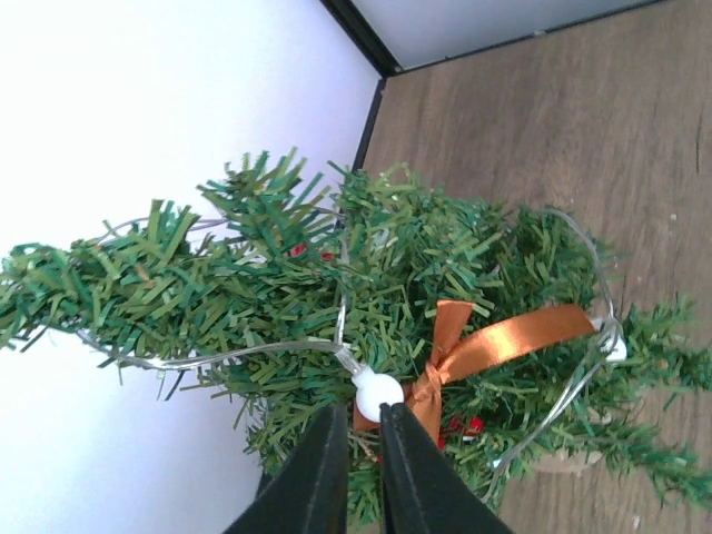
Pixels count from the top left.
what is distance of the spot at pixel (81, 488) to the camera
The depth is 0.466 m.

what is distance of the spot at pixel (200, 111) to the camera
The depth is 0.552 m.

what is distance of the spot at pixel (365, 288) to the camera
The depth is 0.172 m.

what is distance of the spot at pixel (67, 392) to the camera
The depth is 0.451 m.

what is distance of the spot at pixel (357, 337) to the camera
The depth is 0.151 m.

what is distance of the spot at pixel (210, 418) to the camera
The depth is 0.586 m.

